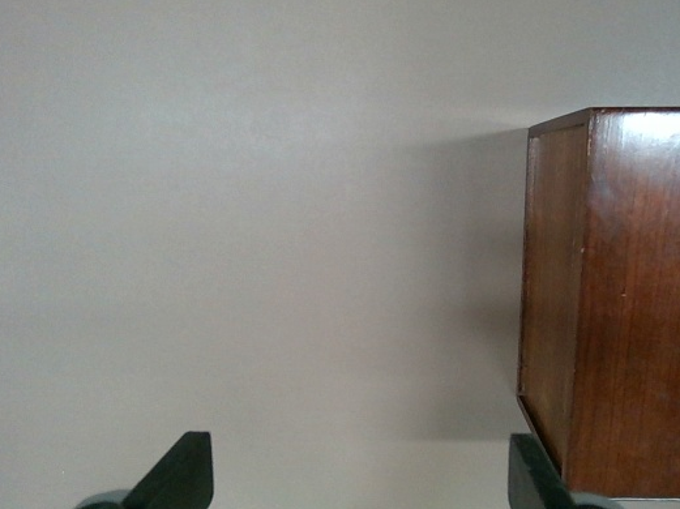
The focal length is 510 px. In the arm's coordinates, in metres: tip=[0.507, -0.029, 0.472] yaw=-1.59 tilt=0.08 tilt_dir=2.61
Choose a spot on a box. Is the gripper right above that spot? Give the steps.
Box: at (675, 303)
Spot straight below the gripper: (398, 259)
Gap right in the image: about 0.238 m
Gap up in the image: about -0.012 m
Image right, in the arm's axes = (cos(yaw), sin(yaw)) = (cos(-1.59), sin(-1.59)) = (-0.019, -1.000)
Image up, in the arm's axes = (-sin(yaw), cos(yaw)) = (1.000, -0.019)
Move = gap right * image right + gap up * image up = 0.238 * (-0.019, -1.000) + (-0.012) * (1.000, -0.019) = (-0.017, -0.238) m
Target = tip + move = (0.507, -0.029) + (-0.017, -0.238) = (0.490, -0.267) m
Length of the move = sqrt((-0.017)^2 + (-0.238)^2) = 0.239 m
Lined up (within 0.02 m)? 0.239 >= 0.02, so no
